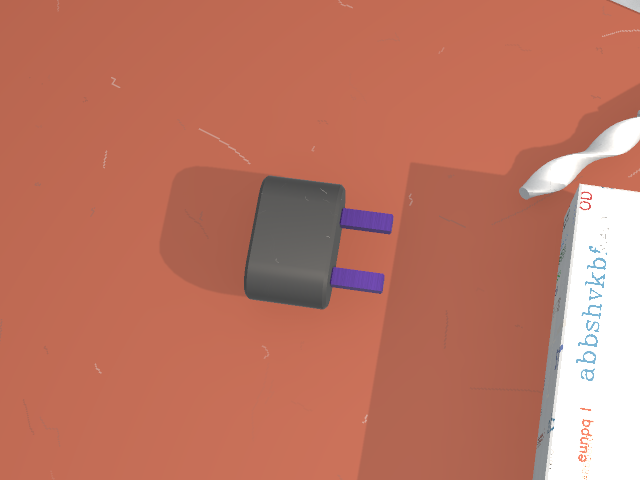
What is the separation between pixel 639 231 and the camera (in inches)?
13.47

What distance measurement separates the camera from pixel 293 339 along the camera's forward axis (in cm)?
37.8

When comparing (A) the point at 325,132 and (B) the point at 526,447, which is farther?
(A) the point at 325,132

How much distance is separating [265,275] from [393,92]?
92 millimetres

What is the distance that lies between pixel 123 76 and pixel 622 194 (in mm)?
194

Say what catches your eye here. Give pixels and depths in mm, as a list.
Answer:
- charger (305, 243): 364 mm

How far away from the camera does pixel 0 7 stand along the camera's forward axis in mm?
428

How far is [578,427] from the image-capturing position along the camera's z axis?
32.5 cm

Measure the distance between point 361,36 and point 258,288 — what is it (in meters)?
0.113

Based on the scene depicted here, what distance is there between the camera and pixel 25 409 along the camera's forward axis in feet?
1.238

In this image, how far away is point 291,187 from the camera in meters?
0.372

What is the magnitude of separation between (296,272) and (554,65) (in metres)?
0.130

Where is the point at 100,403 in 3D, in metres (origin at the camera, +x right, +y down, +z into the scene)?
(-0.078, 0.058, 0.376)

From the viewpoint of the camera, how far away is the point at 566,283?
0.344 metres

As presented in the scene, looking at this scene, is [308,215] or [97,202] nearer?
[308,215]

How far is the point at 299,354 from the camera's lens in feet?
1.233

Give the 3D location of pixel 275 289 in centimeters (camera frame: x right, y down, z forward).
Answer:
(-1.5, 1.7, 36.4)

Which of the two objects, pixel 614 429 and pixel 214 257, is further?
pixel 214 257
